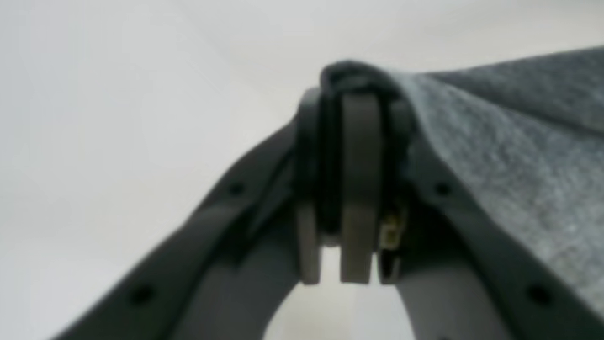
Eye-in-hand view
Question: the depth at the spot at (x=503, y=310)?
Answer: I'd estimate 59 millimetres.

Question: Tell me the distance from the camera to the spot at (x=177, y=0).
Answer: It's 684 millimetres away.

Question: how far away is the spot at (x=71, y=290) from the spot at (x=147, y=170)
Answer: It's about 170 millimetres.

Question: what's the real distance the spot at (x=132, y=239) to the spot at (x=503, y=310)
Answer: Looks like 614 millimetres.

